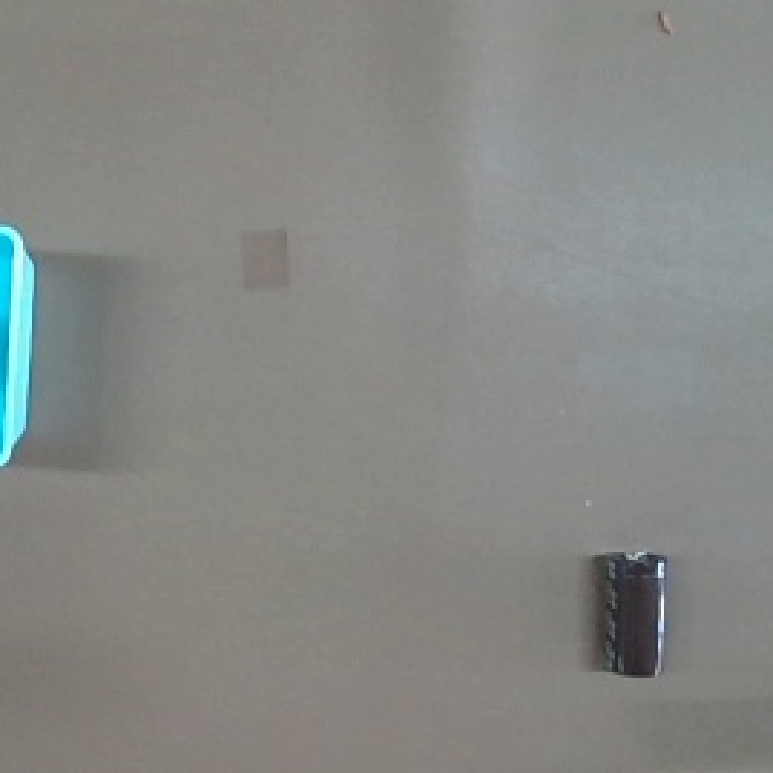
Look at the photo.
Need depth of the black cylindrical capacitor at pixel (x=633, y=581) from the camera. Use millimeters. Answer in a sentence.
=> The black cylindrical capacitor at pixel (x=633, y=581) appears at a camera distance of 572 mm.
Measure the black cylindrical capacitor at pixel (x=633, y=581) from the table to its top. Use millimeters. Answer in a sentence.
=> The black cylindrical capacitor at pixel (x=633, y=581) rises 24 mm from the table.
